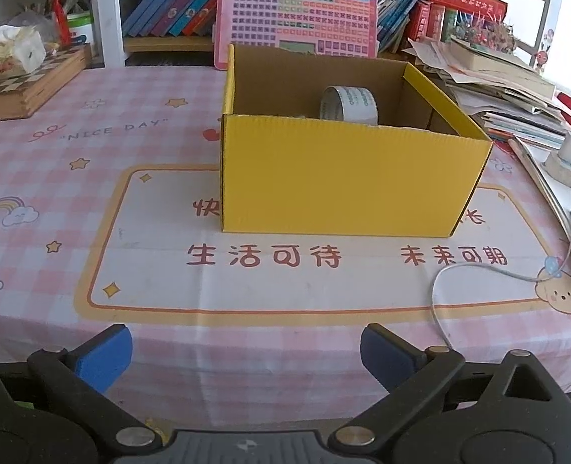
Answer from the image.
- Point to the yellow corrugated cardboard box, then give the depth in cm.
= (x=350, y=176), 31 cm
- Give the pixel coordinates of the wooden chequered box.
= (x=26, y=87)
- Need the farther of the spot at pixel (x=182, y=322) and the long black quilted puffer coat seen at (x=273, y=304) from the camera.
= no long black quilted puffer coat in view
